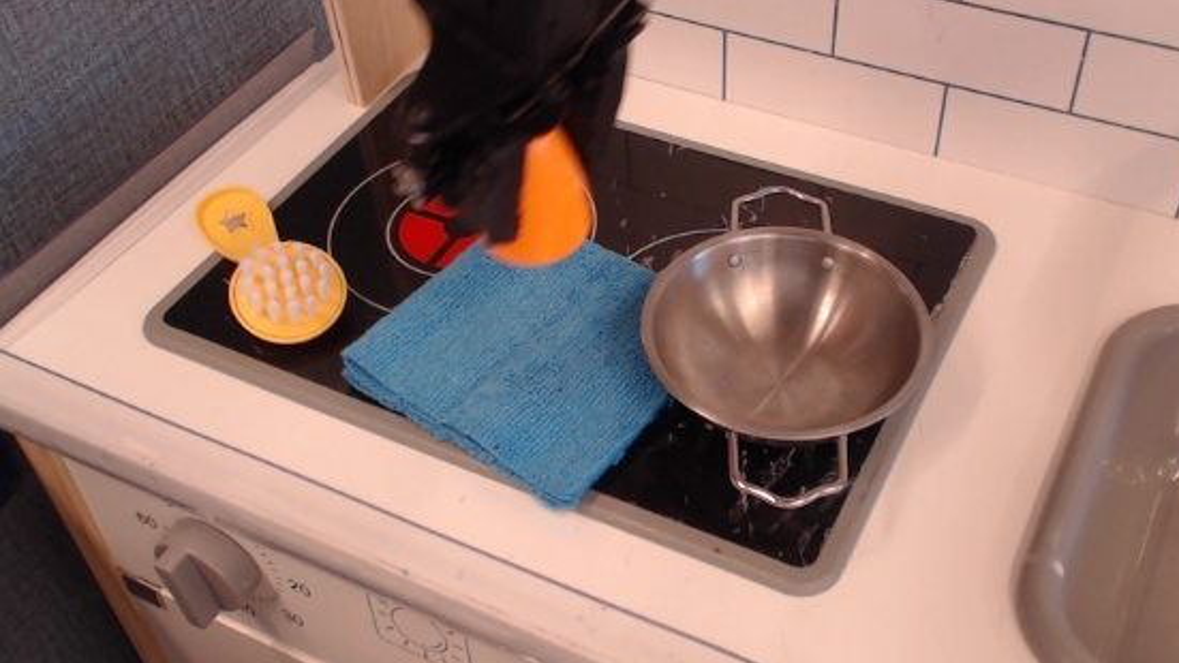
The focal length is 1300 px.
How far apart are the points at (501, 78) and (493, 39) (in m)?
0.01
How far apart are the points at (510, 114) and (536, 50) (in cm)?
2.9
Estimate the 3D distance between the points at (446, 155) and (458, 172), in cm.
1.1
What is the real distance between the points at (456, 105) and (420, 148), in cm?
1.5
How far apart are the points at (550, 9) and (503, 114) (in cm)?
3.9
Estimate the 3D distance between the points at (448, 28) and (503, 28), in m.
0.02
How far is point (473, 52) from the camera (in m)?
0.35
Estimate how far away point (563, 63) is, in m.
0.36
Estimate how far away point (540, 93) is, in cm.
38.0
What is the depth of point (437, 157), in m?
0.35
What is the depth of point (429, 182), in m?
0.35
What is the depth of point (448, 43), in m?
0.35
